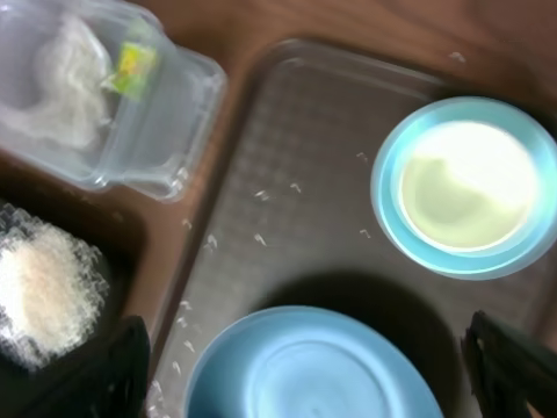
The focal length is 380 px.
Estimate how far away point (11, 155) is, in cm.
41.7
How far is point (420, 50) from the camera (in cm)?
31.1
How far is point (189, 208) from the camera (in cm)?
36.0
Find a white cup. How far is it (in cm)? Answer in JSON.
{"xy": [467, 185], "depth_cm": 29.1}
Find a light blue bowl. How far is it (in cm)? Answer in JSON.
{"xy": [390, 221], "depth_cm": 26.6}
